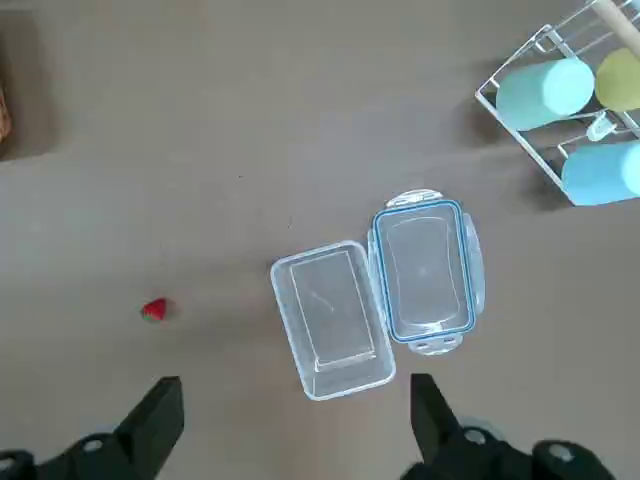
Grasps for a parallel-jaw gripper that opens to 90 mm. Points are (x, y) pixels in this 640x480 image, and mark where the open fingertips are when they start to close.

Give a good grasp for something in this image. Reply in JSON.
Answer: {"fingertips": [[152, 320], [160, 296]]}

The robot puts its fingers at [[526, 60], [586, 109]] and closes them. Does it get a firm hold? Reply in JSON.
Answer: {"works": true}

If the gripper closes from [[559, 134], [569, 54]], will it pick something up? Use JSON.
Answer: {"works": true}

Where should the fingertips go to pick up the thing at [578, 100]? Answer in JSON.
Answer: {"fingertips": [[533, 57], [563, 128]]}

